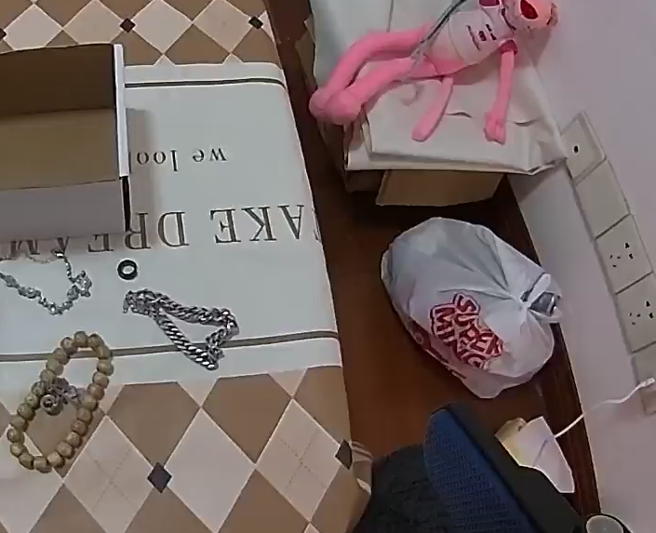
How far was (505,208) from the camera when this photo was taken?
1003mm

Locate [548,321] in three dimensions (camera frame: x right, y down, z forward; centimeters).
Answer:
(34.3, 8.4, 83.6)

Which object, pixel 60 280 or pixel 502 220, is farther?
pixel 502 220

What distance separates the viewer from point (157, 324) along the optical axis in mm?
368

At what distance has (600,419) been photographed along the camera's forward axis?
0.82 m

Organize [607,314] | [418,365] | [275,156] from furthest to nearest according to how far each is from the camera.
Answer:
[418,365]
[607,314]
[275,156]

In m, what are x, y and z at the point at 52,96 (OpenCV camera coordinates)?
(-0.208, -0.133, 0.392)

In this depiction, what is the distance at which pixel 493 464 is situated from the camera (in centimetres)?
9.2

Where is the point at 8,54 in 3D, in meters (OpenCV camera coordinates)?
(-0.220, -0.153, 0.341)

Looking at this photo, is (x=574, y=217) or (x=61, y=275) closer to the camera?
(x=61, y=275)

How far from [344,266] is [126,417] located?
2.057 feet

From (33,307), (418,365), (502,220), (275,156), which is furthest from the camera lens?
(502,220)

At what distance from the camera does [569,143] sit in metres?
0.84

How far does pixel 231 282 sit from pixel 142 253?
2.56 inches

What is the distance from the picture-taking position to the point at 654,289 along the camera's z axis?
2.337ft

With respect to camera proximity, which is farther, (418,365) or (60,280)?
(418,365)

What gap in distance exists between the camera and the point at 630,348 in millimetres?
763

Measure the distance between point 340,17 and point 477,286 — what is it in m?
0.48

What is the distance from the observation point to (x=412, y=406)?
87.3cm

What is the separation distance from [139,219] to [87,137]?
8.3 centimetres

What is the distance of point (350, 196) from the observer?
99.3cm

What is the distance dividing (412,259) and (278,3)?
27.38 inches

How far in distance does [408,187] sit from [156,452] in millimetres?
644
